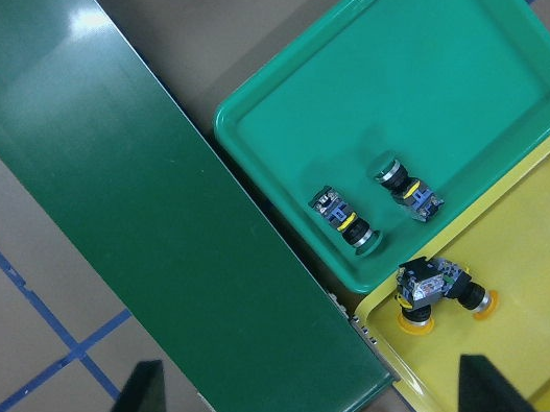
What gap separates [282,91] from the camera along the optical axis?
50.3 cm

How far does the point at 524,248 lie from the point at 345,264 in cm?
20.7

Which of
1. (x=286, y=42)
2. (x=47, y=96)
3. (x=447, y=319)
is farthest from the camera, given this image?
(x=447, y=319)

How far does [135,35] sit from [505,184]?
0.414 meters

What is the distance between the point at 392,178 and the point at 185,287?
9.12 inches

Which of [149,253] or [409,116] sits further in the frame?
[409,116]

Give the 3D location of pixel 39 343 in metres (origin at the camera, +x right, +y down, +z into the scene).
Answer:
(-0.245, 0.143, 0.506)

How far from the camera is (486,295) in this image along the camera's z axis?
516 mm

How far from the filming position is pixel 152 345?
516 mm

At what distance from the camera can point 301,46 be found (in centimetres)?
48.0

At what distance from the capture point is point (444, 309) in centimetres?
54.3

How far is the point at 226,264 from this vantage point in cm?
44.6

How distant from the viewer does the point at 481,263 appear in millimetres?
541

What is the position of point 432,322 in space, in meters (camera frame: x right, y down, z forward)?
(0.168, 0.125, 0.518)

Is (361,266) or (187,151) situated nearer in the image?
(187,151)

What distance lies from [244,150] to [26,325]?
29.0 cm

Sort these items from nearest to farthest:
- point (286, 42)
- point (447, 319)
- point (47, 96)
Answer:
point (47, 96), point (286, 42), point (447, 319)

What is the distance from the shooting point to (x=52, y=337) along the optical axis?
1.661 ft

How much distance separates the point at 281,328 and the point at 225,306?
56mm

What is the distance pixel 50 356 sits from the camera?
50.8cm

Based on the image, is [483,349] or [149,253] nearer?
[149,253]

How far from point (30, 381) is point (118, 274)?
180 mm

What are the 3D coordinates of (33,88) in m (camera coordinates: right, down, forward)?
(-0.210, -0.103, 0.418)
